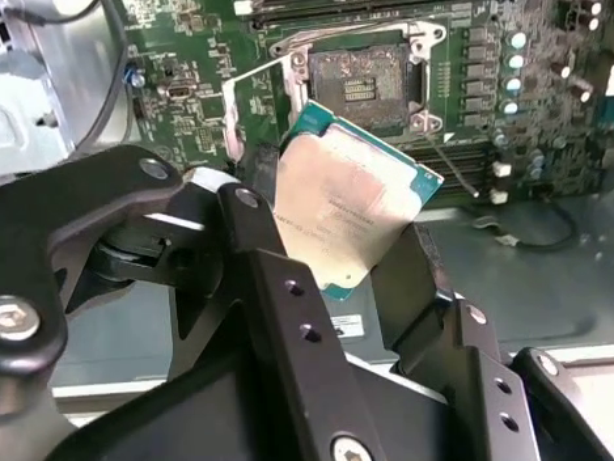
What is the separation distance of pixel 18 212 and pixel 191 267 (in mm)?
38

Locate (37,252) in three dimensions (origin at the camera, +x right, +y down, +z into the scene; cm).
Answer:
(-3.7, 0.3, 7.1)

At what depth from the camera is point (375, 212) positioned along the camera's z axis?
0.148m

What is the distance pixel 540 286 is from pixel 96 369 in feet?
0.801

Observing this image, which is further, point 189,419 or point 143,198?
point 143,198

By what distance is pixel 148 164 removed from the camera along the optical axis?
103 millimetres

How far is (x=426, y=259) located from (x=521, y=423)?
0.187 ft

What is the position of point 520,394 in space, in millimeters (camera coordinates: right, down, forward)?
(39, 30, 94)

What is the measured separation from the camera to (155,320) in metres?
0.298

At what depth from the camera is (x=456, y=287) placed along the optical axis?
0.991 feet

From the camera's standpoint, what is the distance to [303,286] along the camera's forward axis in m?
0.088

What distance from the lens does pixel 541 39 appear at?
0.307 m

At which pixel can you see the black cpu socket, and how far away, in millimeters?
(361, 81), 318 millimeters

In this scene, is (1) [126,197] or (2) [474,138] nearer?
(1) [126,197]

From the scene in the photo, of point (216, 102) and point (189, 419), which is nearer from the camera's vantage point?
point (189, 419)

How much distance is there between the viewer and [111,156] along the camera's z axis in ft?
0.326

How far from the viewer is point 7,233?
2.80 inches

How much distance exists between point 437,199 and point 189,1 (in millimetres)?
202
